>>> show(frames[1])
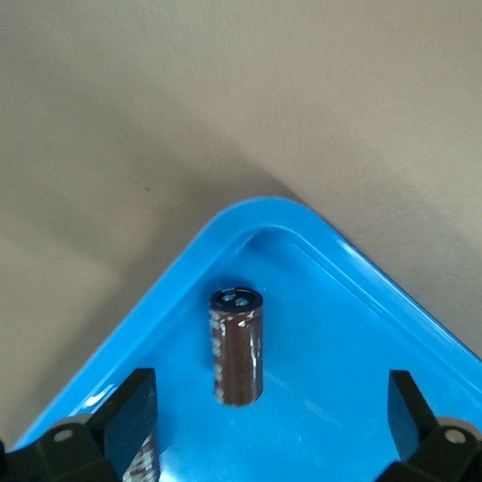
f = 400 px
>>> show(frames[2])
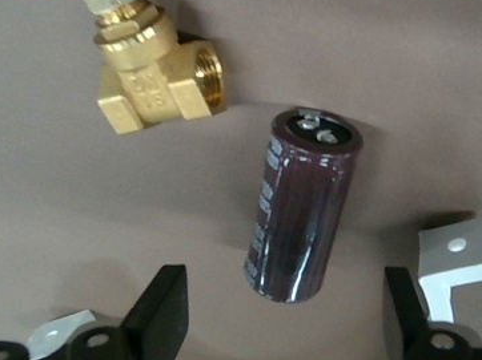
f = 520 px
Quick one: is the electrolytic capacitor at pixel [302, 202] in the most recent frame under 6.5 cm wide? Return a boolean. True
